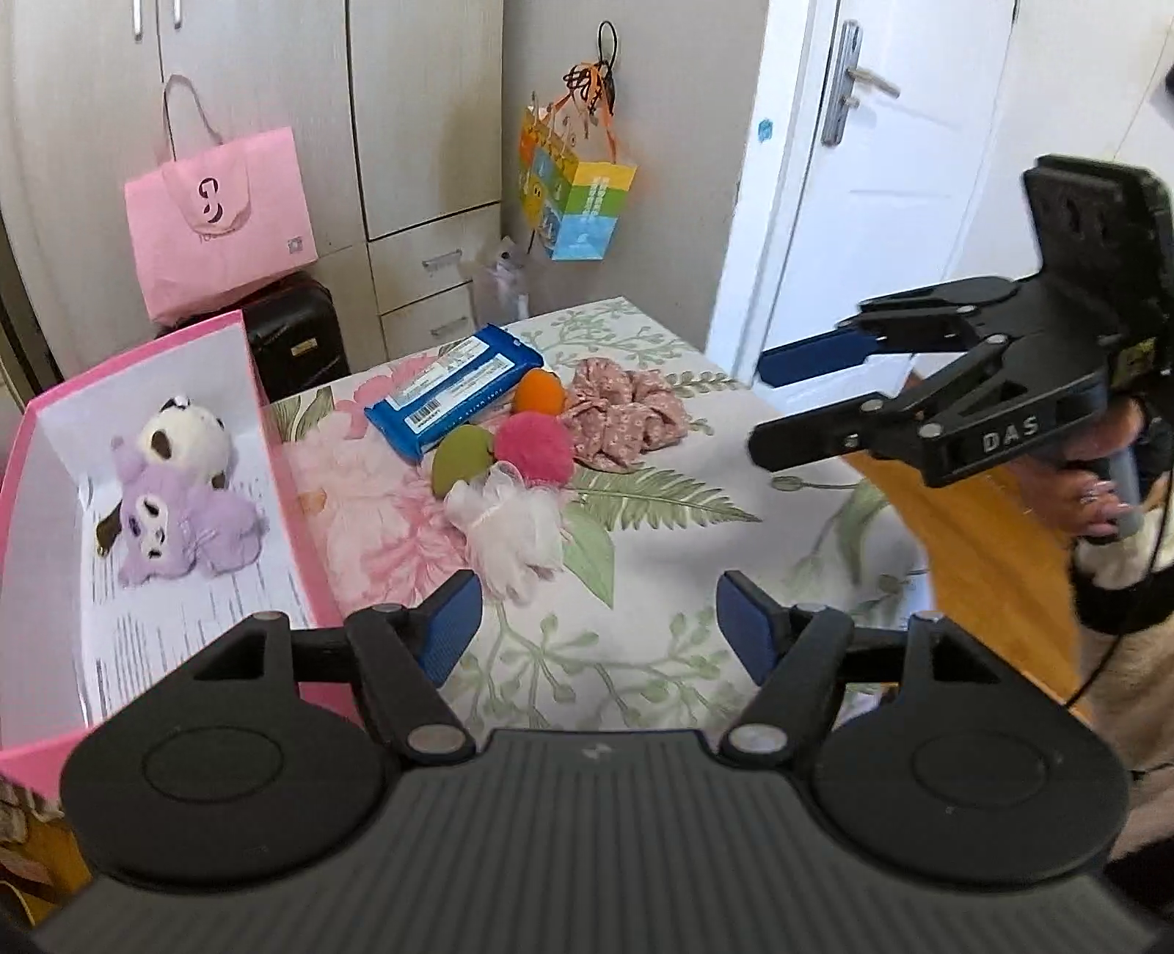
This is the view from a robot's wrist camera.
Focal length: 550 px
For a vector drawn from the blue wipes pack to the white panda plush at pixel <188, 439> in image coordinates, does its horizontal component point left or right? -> left
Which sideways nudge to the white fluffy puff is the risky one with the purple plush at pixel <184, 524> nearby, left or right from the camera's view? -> left
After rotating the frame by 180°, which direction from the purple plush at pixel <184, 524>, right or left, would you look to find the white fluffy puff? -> left
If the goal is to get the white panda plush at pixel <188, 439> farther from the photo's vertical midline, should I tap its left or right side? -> right
